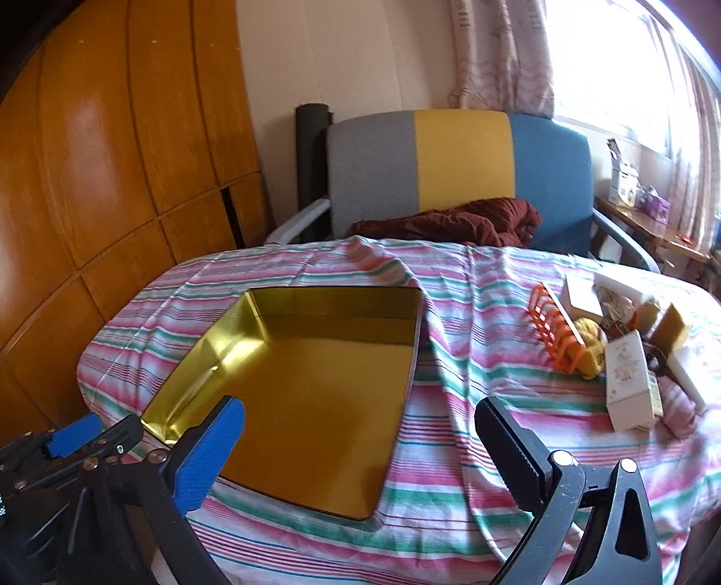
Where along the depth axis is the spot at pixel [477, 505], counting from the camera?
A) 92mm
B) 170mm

B

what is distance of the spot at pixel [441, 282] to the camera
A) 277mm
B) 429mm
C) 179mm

B

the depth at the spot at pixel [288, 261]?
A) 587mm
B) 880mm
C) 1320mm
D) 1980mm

A

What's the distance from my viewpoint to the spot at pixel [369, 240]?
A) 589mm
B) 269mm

A

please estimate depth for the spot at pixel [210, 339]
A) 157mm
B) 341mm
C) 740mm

B

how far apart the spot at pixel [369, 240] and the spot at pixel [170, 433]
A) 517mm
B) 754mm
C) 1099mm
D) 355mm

A

